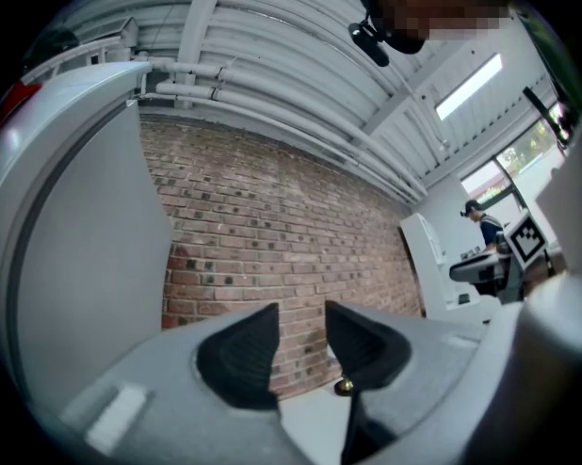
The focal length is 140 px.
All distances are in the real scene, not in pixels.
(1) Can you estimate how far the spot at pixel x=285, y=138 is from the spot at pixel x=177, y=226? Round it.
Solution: 1.2 metres
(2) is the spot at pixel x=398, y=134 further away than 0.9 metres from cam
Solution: yep
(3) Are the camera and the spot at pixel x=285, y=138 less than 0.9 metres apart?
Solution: nope
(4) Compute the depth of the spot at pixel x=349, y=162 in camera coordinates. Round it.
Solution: 1.5 metres
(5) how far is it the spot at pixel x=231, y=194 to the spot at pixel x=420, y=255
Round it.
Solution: 1.9 metres
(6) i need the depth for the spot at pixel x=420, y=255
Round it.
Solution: 1.2 metres
